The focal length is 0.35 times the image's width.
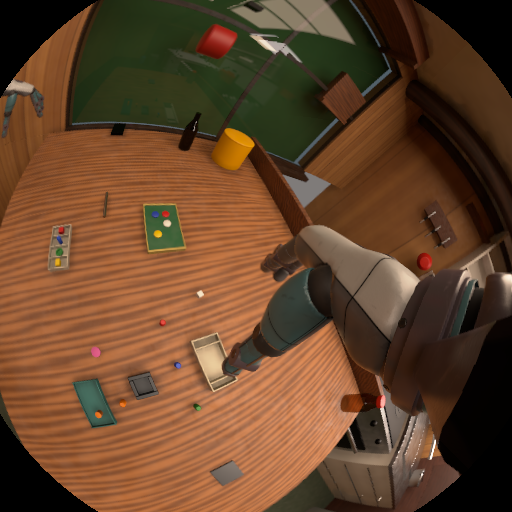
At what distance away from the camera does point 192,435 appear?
0.922ft

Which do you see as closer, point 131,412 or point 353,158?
point 131,412

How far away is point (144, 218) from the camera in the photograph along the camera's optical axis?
1.630 feet

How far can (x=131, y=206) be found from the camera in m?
0.501

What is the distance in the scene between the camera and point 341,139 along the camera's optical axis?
1.360 m

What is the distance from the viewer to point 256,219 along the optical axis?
826 mm

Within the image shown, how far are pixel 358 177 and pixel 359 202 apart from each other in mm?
363

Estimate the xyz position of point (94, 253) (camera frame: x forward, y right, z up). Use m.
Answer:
(0.369, -0.456, 0.007)

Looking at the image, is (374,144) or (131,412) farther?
(374,144)

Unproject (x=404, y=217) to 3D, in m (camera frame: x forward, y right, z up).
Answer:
(1.700, 1.859, 0.482)

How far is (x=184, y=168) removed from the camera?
72.9cm

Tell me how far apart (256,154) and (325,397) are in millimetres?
1370

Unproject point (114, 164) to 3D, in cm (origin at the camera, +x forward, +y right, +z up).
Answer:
(51.8, -58.3, 37.7)

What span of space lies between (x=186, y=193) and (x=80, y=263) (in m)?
0.476

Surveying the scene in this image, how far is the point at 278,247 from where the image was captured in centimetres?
20.8

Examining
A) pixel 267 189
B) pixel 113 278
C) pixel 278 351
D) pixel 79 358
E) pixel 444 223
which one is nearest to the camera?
pixel 278 351

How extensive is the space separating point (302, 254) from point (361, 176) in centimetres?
264.0

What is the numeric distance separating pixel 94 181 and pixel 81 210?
14.5 centimetres

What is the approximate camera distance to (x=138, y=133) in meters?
0.668

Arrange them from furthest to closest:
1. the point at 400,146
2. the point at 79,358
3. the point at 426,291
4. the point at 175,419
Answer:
1. the point at 400,146
2. the point at 175,419
3. the point at 79,358
4. the point at 426,291

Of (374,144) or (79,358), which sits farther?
(374,144)

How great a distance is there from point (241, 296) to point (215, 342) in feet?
0.614

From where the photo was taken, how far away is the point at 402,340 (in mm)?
44
